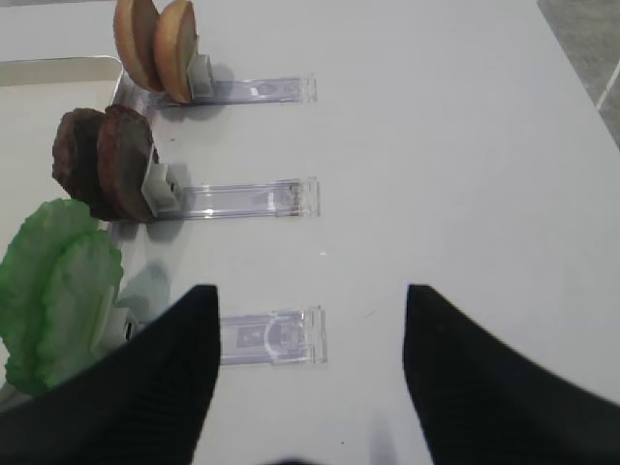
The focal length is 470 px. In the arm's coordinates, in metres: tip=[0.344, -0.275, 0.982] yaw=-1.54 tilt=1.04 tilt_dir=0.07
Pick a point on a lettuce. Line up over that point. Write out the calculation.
Lettuce: at (59, 291)
Where the gripper would land: below the image
Gap right in the image ≈ -0.139 m
Gap up in the image ≈ 0.067 m
Image right, in the arm's axes = (cos(yaw), sin(yaw)) = (cos(-1.54), sin(-1.54)) = (0.031, -1.000)
Image up, in the arm's axes = (-sin(yaw), cos(yaw)) = (1.000, 0.031)
Move = gap right · image right + gap up · image up = -0.139 · (0.031, -1.000) + 0.067 · (1.000, 0.031) = (0.063, 0.141) m
Goal = tip + move = (0.344, -0.275) + (0.063, 0.141) = (0.407, -0.134) m
Length of the move = √(0.063² + 0.141²) = 0.154 m
Lined up to begin with (within 0.02 m)? 0.154 ≥ 0.02, so no
